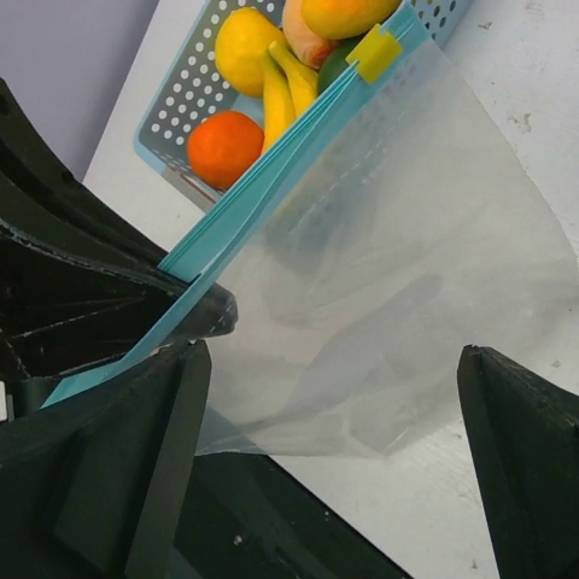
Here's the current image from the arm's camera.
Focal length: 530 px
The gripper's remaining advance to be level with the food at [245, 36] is 15.5 in.
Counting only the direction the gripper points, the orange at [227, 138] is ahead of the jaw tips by 12.8 in.
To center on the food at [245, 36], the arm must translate left.
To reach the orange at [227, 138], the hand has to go left.
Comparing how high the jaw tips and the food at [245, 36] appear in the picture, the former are lower.
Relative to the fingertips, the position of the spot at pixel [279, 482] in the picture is lower.
